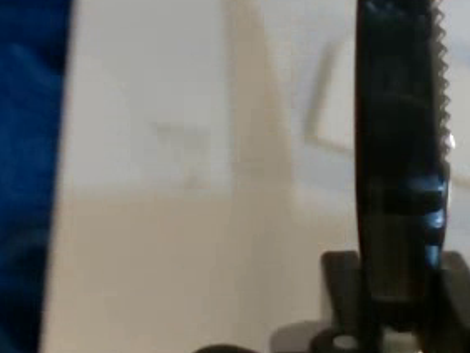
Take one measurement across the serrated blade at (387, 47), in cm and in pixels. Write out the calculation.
Real size: about 1.4 cm
Edges: (357, 47), (442, 47)
Apparent size = 442 - 357 = 85 px
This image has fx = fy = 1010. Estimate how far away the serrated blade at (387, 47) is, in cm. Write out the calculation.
Depth = focal length * real size / apparent size = 1010 * 1.4 / 85 = 16.6 cm
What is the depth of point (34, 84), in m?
0.536
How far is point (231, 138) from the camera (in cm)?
31.5
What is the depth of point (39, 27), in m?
0.543
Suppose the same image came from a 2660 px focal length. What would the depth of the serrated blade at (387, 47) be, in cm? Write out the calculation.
Depth = focal length * real size / apparent size = 2660 * 1.4 / 85 = 43.8 cm
